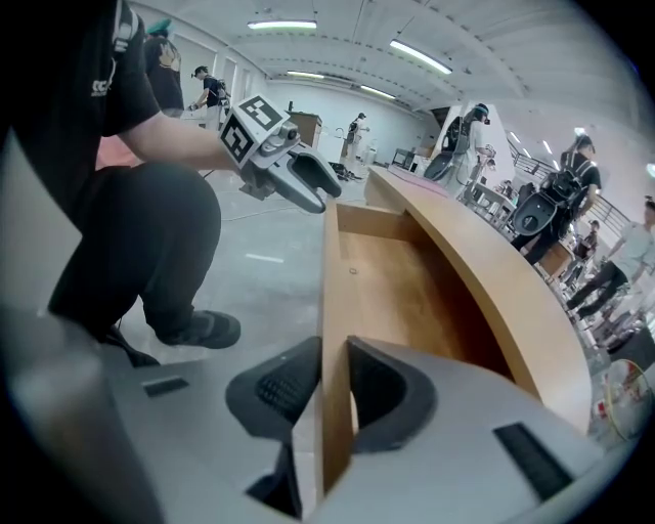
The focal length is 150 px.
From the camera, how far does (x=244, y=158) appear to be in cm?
16.7

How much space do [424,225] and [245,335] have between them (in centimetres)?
58.4

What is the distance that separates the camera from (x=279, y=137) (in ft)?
0.597

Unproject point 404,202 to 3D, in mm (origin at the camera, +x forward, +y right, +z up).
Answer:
(285, 145, 115)

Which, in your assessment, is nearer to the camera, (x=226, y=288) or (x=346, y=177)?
(x=226, y=288)

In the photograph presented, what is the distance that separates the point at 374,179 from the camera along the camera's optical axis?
52.8 cm

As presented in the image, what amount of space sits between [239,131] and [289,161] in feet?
0.265

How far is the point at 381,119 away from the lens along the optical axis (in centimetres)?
434.3

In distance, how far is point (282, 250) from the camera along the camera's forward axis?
77.3 centimetres

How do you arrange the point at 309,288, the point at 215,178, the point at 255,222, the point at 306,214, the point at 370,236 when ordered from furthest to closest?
the point at 215,178
the point at 306,214
the point at 255,222
the point at 309,288
the point at 370,236

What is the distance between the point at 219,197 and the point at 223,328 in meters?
1.195

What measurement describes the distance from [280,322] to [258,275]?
0.788ft

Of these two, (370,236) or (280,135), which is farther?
(370,236)

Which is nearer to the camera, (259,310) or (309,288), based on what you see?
(259,310)

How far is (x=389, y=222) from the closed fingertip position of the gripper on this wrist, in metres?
0.249

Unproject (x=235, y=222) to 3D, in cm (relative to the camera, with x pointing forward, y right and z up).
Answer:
(86.3, -61.4, 23.0)

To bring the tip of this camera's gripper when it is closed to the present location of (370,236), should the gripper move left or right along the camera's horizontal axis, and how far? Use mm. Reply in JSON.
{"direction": "right", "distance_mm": 80}

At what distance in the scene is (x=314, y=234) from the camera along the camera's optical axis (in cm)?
92.7

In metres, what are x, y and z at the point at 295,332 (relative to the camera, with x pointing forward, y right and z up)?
(0.495, -0.131, -0.254)

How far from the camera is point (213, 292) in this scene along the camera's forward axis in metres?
0.517

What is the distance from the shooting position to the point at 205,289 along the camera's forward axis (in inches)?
20.26

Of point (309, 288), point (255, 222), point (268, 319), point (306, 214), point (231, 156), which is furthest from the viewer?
point (306, 214)

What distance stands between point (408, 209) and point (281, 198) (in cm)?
120.5

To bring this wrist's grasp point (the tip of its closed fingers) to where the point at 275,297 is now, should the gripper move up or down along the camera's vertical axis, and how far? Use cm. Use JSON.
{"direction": "down", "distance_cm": 9.8}

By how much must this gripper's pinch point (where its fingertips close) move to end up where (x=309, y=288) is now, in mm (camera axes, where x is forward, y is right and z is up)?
(533, -93, -71)

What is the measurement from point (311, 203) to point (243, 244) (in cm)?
69.6

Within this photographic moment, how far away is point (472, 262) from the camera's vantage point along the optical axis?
0.147 meters
